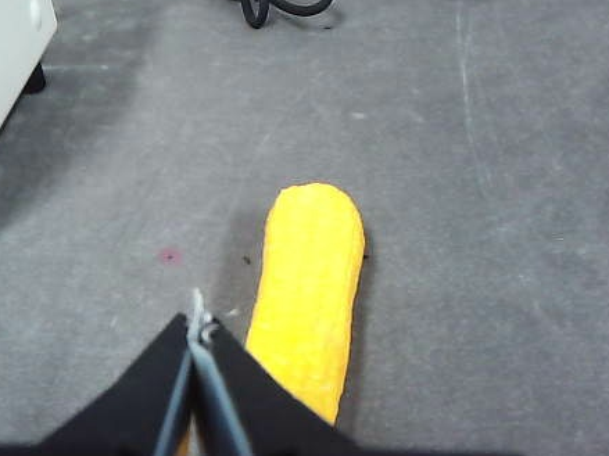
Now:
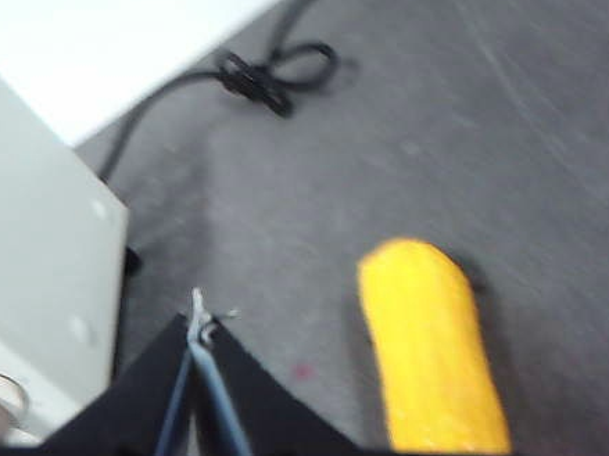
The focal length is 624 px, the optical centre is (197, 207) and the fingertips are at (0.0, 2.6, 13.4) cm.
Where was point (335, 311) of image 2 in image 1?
[225, 218]
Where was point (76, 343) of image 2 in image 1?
out of view
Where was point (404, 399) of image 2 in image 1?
[273, 316]
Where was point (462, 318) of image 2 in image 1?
[351, 272]
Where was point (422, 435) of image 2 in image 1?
[279, 353]
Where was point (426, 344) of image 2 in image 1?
[314, 279]
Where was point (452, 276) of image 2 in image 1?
[359, 235]
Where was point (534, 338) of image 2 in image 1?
[393, 317]
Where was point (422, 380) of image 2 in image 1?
[298, 307]
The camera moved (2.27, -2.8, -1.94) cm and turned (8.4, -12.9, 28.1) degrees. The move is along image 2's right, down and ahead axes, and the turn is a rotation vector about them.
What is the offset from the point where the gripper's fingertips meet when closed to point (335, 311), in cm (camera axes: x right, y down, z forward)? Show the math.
Match in image 1: (225, 218)
Lens distortion: small
Without the rotation = (225, 218) rotated by (-8.4, 12.9, -28.1) degrees = (390, 259)
Shift in x = 390 - 335 = 55 px
Pixels from centre = 390 - 197 = 193 px
Depth = (focal length × move right - pixels from centre × move ahead) / shift = (624 × 2.27 - 193 × (-1.94)) / 55 = (1416.48 - (-374.42)) / 55 = 1790.9 / 55 = 32.6 cm
Right of the camera = (x - centre x) × depth / focal length = (335 - 197) × 32.6 / 624 = 7.2 cm
Down from the camera = (y - centre y) × depth / focal length = (311 - 207) × 32.6 / 624 = 5.4 cm
Offset = (right, down, depth) - fingertips = (7.2, 5.4, 32.6) - (0.0, 2.6, 13.4) = (7.2, 2.8, 19.2) cm
Between the fingers? no
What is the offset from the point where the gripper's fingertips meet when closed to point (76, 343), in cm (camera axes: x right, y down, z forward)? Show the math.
Match in image 1: out of view, so can't triangulate
Depth by eye ≈ 33.7 cm
Right of the camera = (x - centre x) × depth / focal length = (76 - 197) × 33.7 / 624 = -6.5 cm
Down from the camera = (y - centre y) × depth / focal length = (343 - 207) × 33.7 / 624 = 7.3 cm
Offset = (right, down, depth) - fingertips = (-6.5, 7.3, 33.7) - (0.0, 2.6, 13.4) = (-6.5, 4.7, 20.3) cm
Between the fingers? no
